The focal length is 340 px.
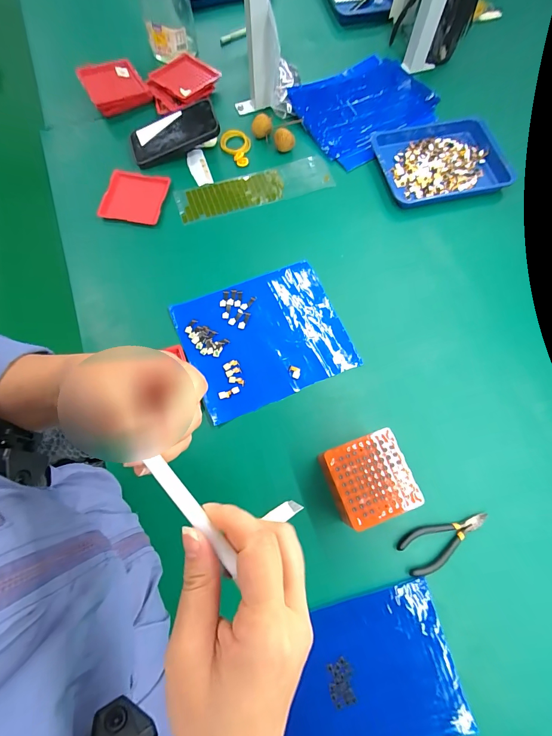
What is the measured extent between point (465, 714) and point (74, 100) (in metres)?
1.043

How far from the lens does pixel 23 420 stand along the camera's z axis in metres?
0.248

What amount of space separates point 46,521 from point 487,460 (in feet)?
1.590

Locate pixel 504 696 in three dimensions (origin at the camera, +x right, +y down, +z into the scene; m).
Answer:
(0.254, 0.366, 0.377)

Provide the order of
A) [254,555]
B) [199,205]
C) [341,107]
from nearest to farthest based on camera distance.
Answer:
[254,555]
[199,205]
[341,107]

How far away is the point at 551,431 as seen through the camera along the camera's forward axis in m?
0.459

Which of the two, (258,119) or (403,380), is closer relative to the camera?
(403,380)

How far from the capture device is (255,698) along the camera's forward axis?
0.441 ft

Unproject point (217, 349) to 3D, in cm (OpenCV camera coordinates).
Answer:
(-8.5, -2.7, 49.1)

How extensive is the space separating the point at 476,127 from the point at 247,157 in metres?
0.421

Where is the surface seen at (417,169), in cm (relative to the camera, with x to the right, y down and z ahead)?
(24.9, -35.0, 59.9)

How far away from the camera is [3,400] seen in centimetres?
23.5

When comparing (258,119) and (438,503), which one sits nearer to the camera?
(438,503)

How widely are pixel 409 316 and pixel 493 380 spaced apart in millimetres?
144

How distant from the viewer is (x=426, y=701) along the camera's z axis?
1.199 ft

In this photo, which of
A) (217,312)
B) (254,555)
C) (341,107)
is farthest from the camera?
(341,107)

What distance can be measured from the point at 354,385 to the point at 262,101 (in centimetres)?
57.6

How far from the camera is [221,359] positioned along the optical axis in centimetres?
48.6

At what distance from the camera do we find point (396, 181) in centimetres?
59.2

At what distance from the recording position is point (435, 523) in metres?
0.420

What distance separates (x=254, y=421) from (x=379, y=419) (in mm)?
167

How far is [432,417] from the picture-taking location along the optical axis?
458 mm

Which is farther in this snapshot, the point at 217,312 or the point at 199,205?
the point at 199,205
